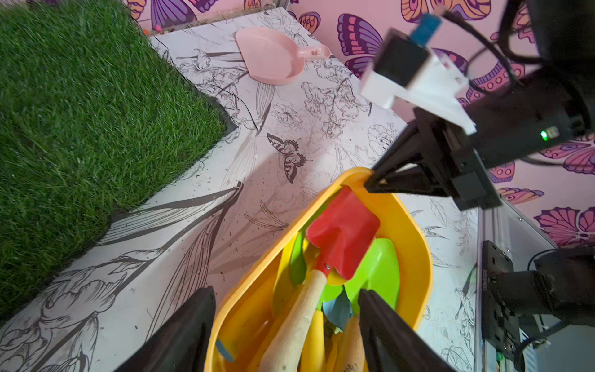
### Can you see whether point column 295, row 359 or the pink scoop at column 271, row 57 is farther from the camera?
The pink scoop at column 271, row 57.

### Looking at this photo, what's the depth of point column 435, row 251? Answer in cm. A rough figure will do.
~38 cm.

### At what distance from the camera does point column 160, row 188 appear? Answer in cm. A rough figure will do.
~24 cm.

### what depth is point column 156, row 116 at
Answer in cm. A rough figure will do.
~26 cm.

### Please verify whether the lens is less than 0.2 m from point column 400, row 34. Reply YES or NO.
YES.

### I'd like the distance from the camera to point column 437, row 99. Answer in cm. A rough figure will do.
~15 cm.

